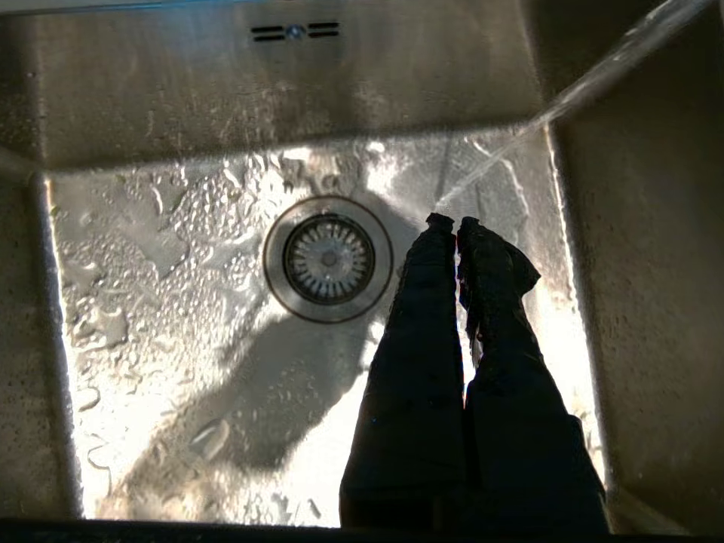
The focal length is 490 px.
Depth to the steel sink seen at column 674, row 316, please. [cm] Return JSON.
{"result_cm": 31.7}
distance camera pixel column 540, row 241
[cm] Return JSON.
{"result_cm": 44.3}
